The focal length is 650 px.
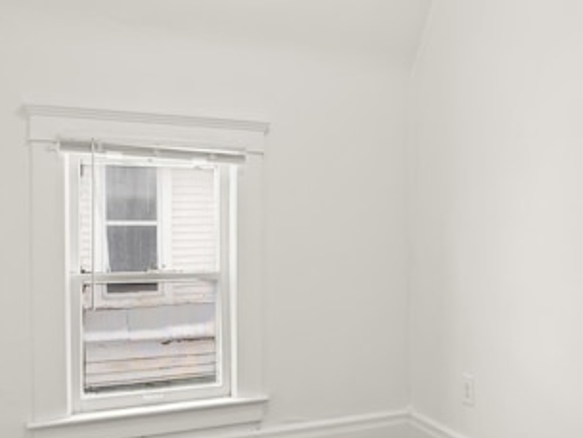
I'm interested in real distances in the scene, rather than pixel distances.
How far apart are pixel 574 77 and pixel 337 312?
165 centimetres

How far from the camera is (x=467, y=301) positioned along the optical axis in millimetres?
3019

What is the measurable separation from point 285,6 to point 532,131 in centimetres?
131

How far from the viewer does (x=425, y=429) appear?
333cm

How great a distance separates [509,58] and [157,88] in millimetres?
1578

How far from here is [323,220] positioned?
11.0 feet

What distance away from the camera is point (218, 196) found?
128 inches

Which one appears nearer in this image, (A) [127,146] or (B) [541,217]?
(B) [541,217]

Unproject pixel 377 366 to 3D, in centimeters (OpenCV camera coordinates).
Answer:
(46, 78, 343)

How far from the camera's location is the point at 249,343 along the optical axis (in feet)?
10.5

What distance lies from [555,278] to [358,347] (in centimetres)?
123

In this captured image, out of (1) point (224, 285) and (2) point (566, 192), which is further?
(1) point (224, 285)

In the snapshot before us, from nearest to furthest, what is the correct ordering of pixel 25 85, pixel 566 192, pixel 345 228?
1. pixel 566 192
2. pixel 25 85
3. pixel 345 228

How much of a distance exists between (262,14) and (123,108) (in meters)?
0.78

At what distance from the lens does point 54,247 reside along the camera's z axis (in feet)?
9.54

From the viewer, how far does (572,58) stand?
93.2 inches

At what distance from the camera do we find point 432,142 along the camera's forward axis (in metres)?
3.29

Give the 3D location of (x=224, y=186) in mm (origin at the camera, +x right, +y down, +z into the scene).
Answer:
(-320, -162, 3250)

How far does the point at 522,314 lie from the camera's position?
265 centimetres

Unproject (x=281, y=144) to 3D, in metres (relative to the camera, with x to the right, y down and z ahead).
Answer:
(-0.04, -0.37, 3.26)

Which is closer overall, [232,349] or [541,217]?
[541,217]

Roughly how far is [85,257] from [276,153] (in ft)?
3.30

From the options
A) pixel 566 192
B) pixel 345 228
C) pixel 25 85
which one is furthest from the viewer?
pixel 345 228
